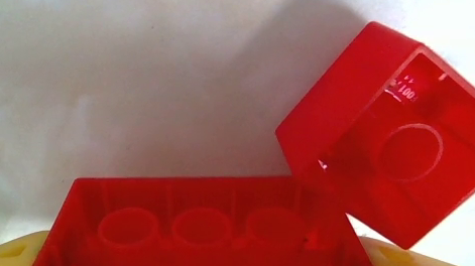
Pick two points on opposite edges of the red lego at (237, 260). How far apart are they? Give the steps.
Physical span ≈ 6.1 cm
Opposite edges: (34, 262), (367, 259)
Apparent span = sqrt((367 - 34)^2 + (262 - 259)^2) = 333 px
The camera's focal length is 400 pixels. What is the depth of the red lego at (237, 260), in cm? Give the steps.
Distance from the camera = focal length * physical span / apparent span = 400 * 6.1 / 333 = 7.3 cm
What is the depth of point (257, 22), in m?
0.085
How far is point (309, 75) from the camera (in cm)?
9.0
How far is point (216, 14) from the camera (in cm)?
8.4
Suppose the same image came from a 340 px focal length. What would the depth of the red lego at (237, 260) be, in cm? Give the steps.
Distance from the camera = focal length * physical span / apparent span = 340 * 6.1 / 333 = 6.2 cm
